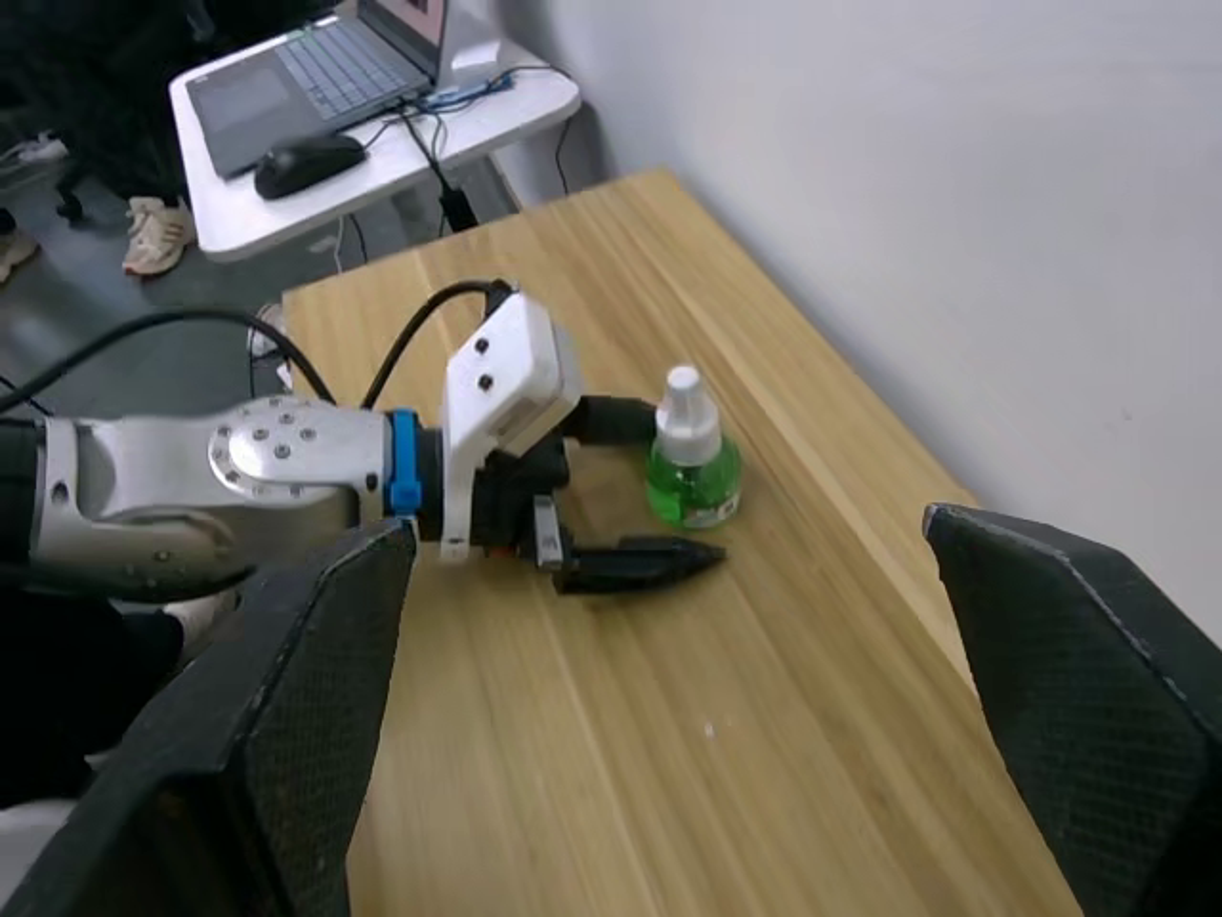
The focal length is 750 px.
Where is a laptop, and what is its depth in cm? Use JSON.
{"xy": [346, 71], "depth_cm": 86.4}
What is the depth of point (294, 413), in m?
0.300
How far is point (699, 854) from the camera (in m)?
0.257
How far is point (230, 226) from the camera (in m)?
0.692
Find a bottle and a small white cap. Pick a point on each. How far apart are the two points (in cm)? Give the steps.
Bottle: at (694, 459), depth ≈ 32.4 cm
Small white cap: at (690, 421), depth ≈ 31.5 cm
Gap in the image plane ≈ 1.6 cm
Depth gap = 32.4 - 31.5 = 0.9 cm
Distance = sqrt(gap in the image plane^2 + depth gap^2) = sqrt(1.6^2 + 0.9^2) = 1.8 cm
